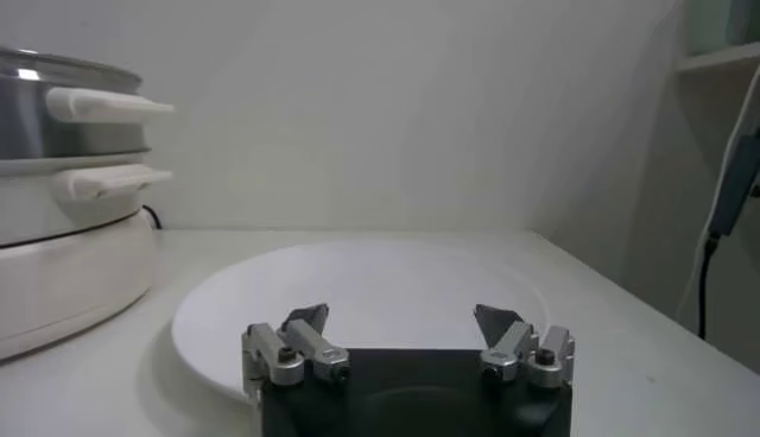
the white handle @ (77,105) aperture needed = 2.2 centimetres
the plate vs the white handle @ (77,105) farther = the plate
